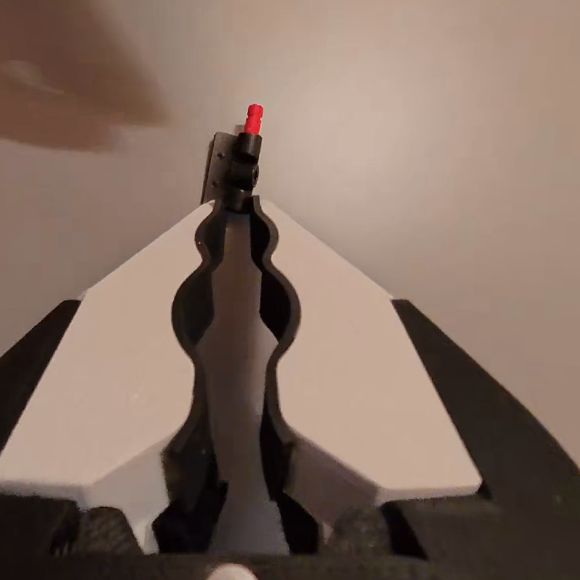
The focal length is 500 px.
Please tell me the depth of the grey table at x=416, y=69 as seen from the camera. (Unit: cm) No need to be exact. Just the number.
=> 17
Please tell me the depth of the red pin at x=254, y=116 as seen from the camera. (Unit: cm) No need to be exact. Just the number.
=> 15
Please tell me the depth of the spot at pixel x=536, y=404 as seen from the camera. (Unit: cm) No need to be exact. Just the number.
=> 18
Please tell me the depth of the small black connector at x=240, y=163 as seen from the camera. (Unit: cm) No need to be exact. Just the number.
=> 15
